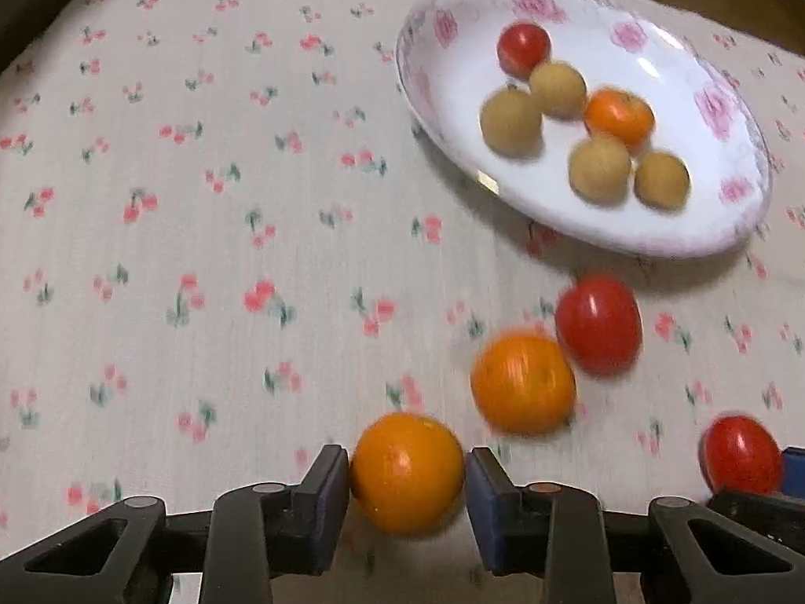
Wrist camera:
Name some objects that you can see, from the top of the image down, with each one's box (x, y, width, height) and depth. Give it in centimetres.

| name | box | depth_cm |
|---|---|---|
| red tomato | [497, 22, 54, 59] | 25.9 |
| brown round fruit | [529, 61, 58, 59] | 25.2 |
| brown round fruit | [479, 86, 64, 72] | 23.1 |
| brown round fruit | [569, 136, 62, 70] | 22.7 |
| brown round fruit | [635, 151, 55, 60] | 23.4 |
| red tomato | [555, 275, 87, 101] | 19.6 |
| red tomato | [700, 415, 83, 79] | 18.1 |

